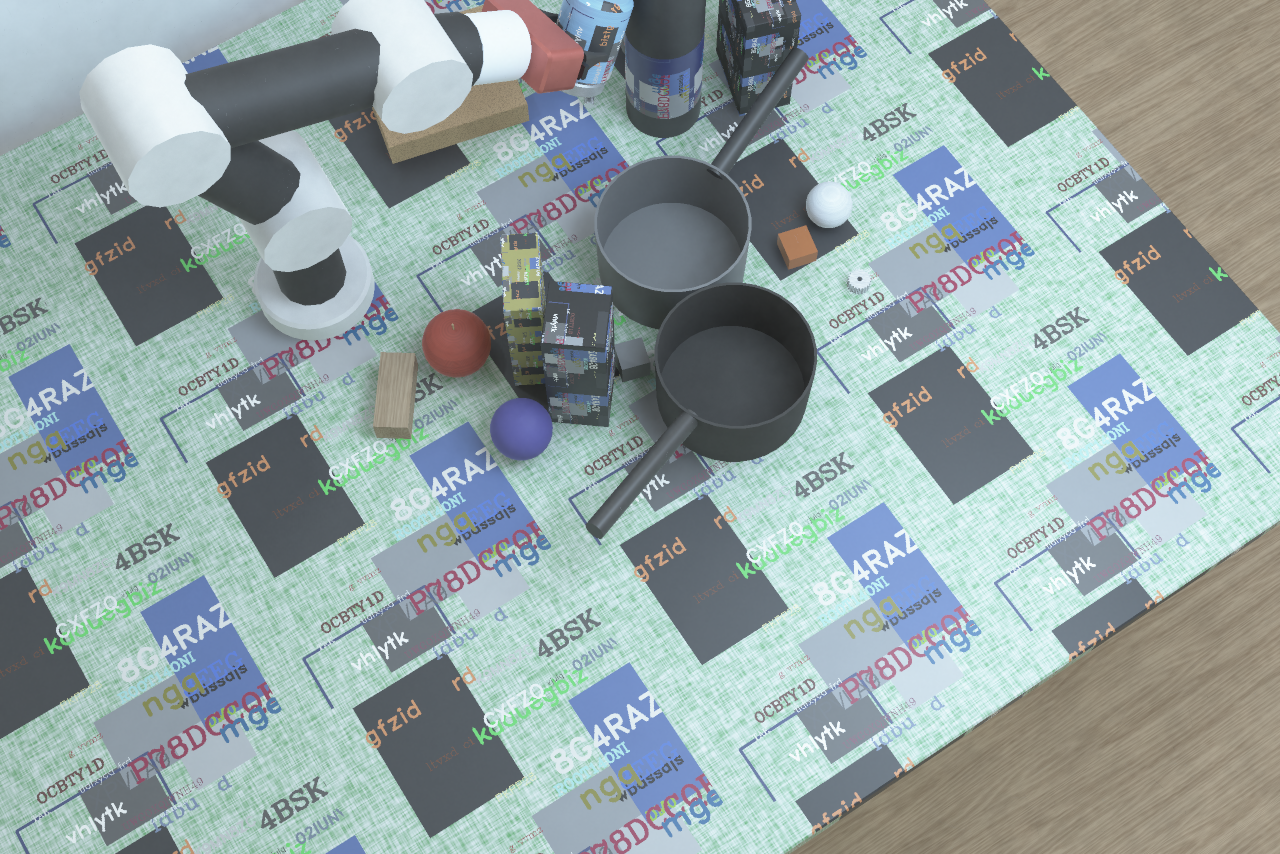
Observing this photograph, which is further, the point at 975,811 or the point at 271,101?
the point at 975,811

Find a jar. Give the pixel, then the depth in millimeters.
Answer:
(595, 36), 1836 millimeters

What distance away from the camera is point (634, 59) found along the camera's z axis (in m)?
1.965

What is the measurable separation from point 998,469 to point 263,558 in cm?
78.5

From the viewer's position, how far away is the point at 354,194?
205.3cm

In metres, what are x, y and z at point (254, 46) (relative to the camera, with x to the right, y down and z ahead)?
(-0.461, -0.455, 2.136)

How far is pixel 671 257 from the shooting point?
6.606 ft

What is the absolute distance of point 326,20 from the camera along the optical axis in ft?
7.055

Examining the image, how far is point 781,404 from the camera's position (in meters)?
1.940

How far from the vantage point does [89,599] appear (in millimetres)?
1857

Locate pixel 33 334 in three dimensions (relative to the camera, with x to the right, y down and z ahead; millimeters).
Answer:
(-673, -103, 1982)

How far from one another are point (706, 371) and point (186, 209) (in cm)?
62.8

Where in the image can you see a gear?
(859, 281)

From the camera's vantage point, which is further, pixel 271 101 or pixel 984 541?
pixel 984 541

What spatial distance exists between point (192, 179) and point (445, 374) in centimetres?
40.0

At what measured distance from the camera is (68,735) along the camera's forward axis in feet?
5.905

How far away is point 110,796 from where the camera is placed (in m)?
1.775

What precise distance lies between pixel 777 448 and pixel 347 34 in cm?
62.6

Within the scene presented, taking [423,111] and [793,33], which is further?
[793,33]
